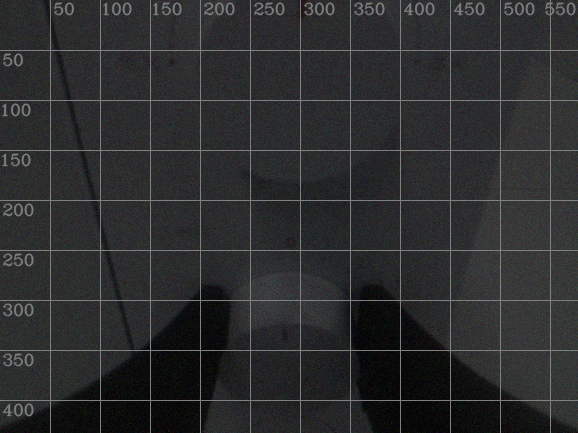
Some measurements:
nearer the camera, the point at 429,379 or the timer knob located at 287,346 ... the point at 429,379
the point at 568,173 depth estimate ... 0.44m
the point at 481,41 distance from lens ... 0.09m
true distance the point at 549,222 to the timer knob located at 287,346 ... 0.33m
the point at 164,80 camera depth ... 0.09m
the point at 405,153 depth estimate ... 0.10m
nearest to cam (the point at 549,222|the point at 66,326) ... the point at 66,326
